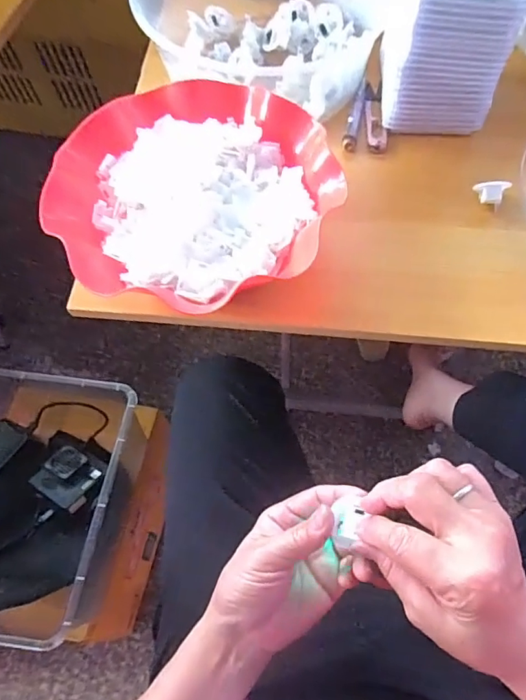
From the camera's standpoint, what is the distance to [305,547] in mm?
302

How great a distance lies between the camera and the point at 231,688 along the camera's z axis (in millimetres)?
306

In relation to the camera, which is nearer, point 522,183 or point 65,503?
point 522,183

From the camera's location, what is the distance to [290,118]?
0.44 m

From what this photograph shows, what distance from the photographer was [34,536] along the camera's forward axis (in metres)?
0.62

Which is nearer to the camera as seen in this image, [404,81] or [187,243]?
[187,243]

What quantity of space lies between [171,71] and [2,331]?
26.61 inches

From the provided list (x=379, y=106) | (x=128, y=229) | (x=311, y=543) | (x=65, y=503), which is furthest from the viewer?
(x=65, y=503)

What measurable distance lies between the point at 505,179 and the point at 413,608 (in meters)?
0.39

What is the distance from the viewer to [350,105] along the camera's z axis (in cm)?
52.2

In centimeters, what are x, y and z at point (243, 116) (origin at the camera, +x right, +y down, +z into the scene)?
(-1.4, -20.1, 45.8)

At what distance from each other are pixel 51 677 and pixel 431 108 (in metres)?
0.94

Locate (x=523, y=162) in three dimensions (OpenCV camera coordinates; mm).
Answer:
(241, -170, 450)

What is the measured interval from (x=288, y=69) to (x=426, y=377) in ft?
1.65

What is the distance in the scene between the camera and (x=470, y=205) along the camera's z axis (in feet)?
1.50

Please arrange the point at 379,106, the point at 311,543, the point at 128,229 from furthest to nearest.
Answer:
the point at 379,106
the point at 128,229
the point at 311,543

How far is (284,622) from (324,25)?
58.9cm

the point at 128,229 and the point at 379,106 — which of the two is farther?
the point at 379,106

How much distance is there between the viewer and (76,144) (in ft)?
1.42

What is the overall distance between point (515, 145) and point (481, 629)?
0.44 metres

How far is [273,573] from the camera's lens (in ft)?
1.00

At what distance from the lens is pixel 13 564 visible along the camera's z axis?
0.59m

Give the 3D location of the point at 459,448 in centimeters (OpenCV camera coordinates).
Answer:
(38.4, 19.3, 89.9)
